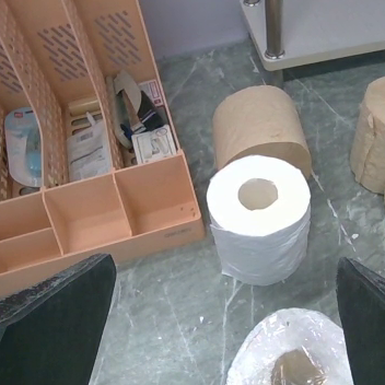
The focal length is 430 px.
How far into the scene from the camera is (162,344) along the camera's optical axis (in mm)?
455

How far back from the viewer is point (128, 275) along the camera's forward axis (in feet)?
1.69

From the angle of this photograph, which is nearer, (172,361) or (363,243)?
(172,361)

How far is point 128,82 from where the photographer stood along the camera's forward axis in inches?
26.28

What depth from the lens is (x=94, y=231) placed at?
0.54 meters

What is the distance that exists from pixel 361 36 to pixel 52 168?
48.4cm

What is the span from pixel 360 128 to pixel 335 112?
0.14 m

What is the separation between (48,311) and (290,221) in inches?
12.72

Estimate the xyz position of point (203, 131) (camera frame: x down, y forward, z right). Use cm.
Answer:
(-9.1, 65.2, 1.9)

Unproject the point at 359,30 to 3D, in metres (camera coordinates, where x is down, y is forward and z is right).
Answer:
(-0.248, 0.643, 0.256)

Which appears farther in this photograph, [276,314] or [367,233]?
[367,233]

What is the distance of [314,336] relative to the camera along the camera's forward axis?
0.32 metres

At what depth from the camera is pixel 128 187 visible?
0.52 meters

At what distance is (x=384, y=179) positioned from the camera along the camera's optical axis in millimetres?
498

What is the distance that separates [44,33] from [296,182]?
427 millimetres

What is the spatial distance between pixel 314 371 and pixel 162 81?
0.56 meters

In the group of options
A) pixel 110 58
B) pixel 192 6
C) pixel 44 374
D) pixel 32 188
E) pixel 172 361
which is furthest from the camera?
pixel 192 6

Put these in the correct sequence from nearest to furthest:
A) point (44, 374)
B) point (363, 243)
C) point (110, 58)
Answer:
point (44, 374)
point (363, 243)
point (110, 58)

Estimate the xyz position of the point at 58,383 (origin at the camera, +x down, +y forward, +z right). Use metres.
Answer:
(0.050, 0.113, -0.035)

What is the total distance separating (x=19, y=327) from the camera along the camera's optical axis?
0.314ft

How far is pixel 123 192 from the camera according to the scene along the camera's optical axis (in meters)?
0.52

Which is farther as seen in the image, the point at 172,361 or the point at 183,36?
the point at 183,36

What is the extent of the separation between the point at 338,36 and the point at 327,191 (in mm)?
259
